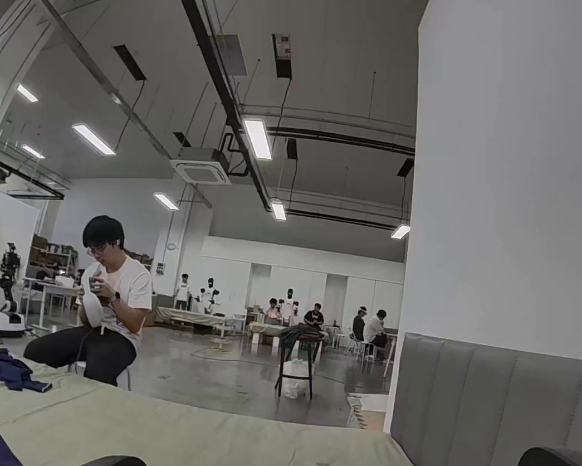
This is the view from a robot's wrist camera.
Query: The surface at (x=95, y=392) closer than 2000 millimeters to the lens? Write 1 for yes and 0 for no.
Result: 1
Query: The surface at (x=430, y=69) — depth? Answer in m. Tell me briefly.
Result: The surface at (x=430, y=69) lies at roughly 1.627 meters from the camera.
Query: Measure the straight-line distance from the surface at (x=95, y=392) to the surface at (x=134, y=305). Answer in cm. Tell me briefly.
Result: The distance from the surface at (x=95, y=392) to the surface at (x=134, y=305) is 60.2 centimeters.
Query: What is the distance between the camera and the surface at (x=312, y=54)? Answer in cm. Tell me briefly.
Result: The range from the camera to the surface at (x=312, y=54) is 525.6 centimeters.
